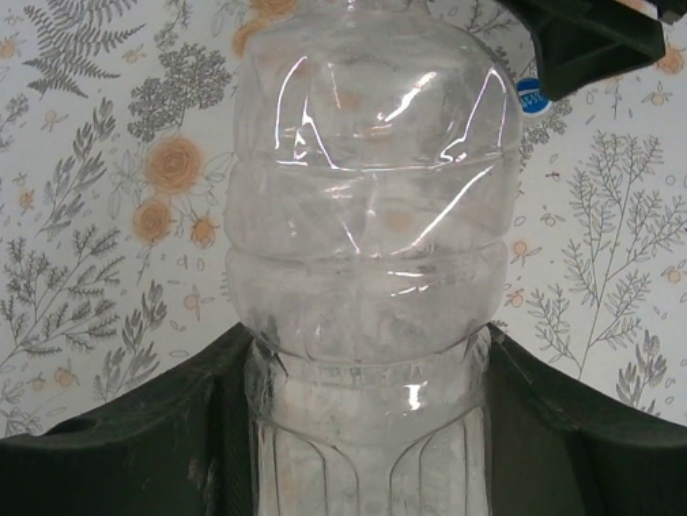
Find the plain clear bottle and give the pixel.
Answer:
(372, 206)

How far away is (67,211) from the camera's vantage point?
1.263ft

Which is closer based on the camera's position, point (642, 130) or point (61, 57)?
point (642, 130)

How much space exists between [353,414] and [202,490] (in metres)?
0.033

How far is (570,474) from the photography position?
0.063m

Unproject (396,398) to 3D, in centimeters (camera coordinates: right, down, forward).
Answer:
(1.1, 2.9, 11.0)

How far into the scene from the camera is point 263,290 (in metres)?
0.109

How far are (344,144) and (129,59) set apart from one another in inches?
14.18

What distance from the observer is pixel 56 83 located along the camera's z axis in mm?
403

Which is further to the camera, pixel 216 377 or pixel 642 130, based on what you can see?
pixel 642 130

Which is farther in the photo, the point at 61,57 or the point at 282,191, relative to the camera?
the point at 61,57

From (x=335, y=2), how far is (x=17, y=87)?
1.290 ft

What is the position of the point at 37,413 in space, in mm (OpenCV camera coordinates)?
(-206, 104, 364)

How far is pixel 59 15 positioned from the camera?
1.352ft

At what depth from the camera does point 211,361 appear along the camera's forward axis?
4.31 inches

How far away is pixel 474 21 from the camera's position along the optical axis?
36.8cm

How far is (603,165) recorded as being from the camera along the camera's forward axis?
341mm

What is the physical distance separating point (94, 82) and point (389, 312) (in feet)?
1.240
